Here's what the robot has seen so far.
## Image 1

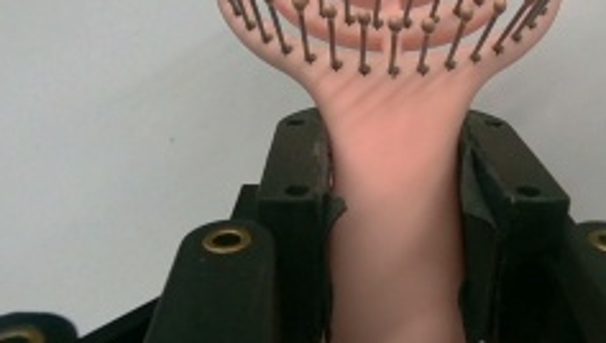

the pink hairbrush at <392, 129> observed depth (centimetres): 10.0
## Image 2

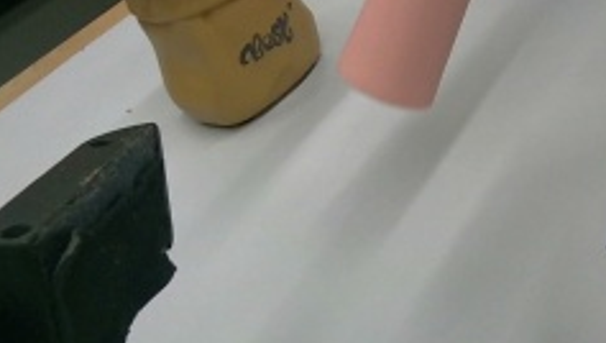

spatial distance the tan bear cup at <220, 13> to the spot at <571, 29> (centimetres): 15.9
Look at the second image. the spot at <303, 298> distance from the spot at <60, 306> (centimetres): 12.7
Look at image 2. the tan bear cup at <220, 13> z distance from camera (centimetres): 24.7
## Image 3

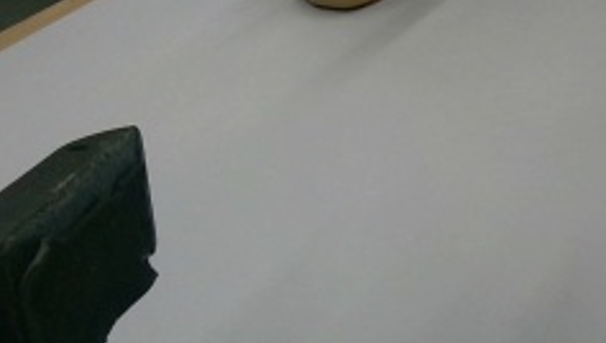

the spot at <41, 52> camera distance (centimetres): 37.3
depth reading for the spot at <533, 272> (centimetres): 15.5
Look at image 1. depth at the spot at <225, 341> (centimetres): 5.9
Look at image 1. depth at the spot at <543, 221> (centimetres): 7.5
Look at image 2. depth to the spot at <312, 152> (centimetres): 24.8
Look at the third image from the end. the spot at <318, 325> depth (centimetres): 8.5
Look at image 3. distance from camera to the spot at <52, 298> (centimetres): 7.2
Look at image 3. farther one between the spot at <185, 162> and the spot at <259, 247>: spot at <185, 162>
